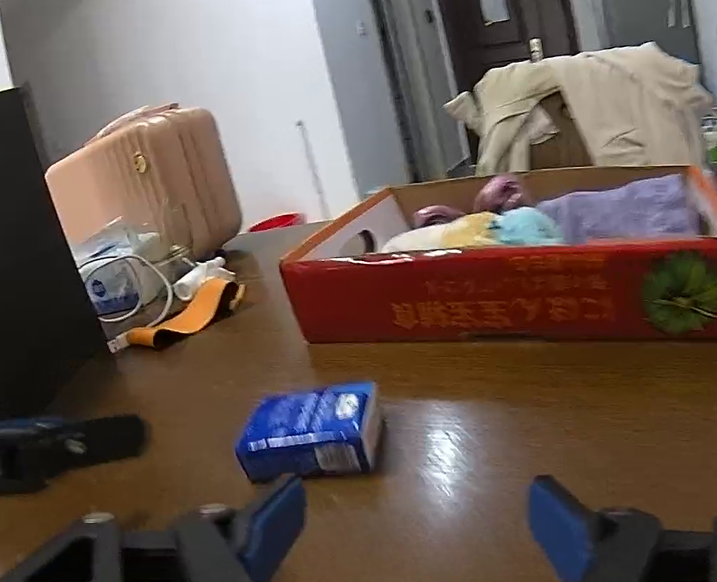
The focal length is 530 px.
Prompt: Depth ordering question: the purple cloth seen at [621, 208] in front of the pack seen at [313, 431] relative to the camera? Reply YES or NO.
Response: NO

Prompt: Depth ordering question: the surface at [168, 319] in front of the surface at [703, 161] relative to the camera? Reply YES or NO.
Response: YES

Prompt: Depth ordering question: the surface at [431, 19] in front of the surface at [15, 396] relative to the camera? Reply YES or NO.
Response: NO

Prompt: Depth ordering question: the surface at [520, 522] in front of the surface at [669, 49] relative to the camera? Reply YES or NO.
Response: YES

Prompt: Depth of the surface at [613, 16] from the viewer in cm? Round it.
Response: 245

